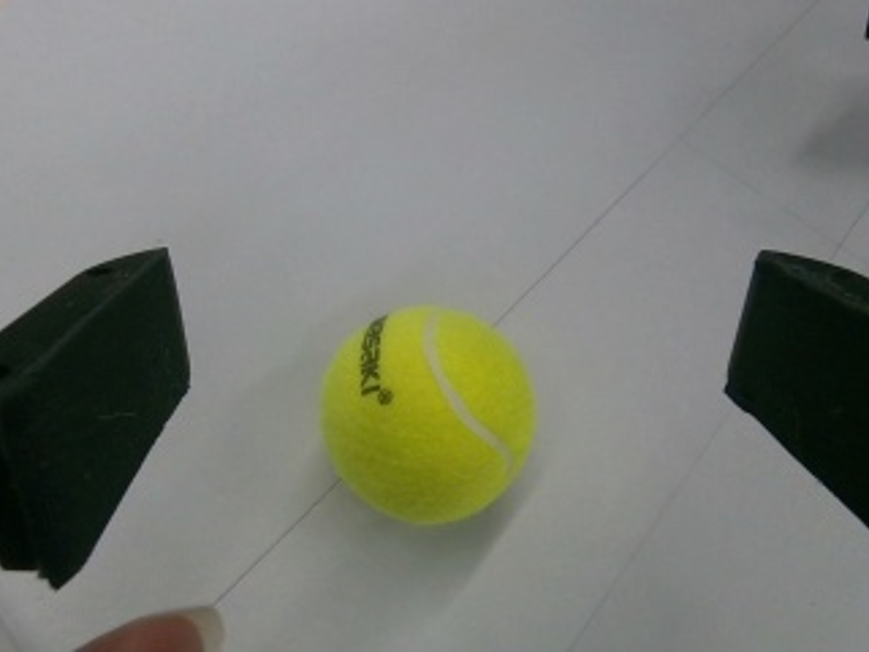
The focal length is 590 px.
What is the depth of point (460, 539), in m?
0.201
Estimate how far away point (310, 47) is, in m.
0.309
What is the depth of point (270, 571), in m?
0.189
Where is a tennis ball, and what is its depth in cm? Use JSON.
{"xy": [427, 395], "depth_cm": 15.7}
